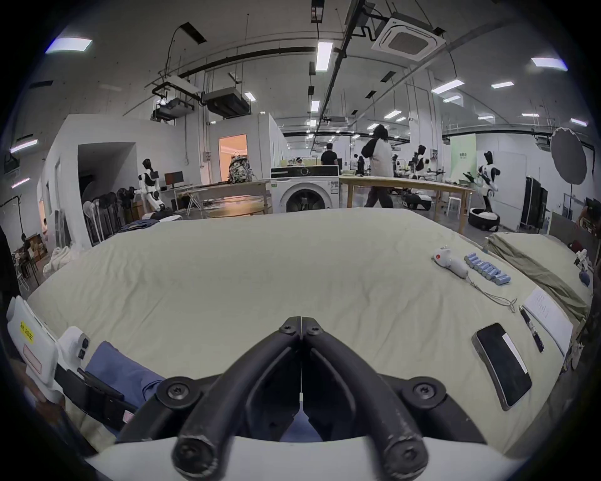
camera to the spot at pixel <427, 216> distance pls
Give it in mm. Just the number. 3222
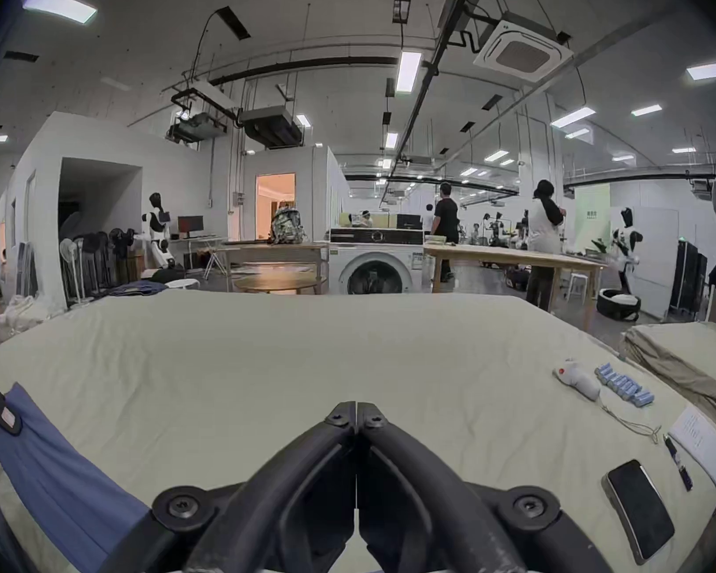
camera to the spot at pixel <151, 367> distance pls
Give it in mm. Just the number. 409
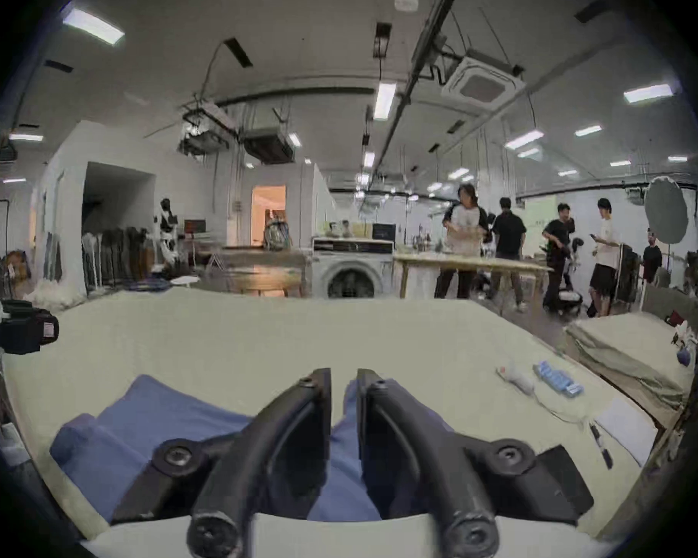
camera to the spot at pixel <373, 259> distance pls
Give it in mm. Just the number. 1553
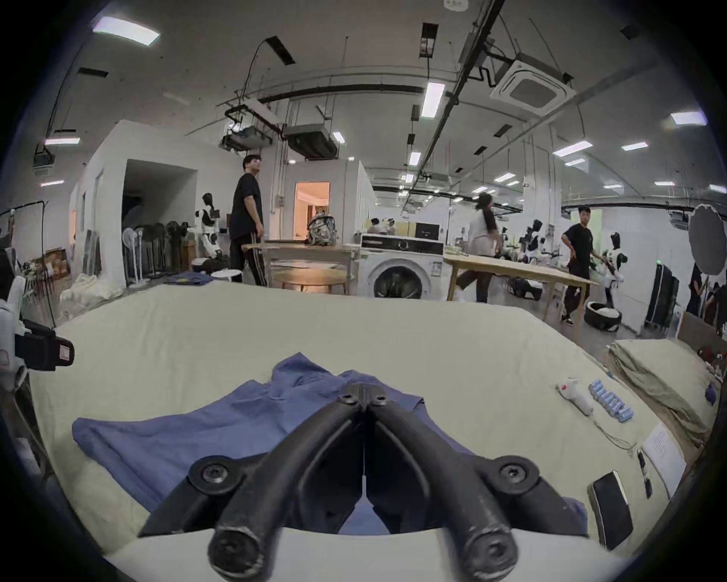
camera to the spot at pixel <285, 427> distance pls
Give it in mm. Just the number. 289
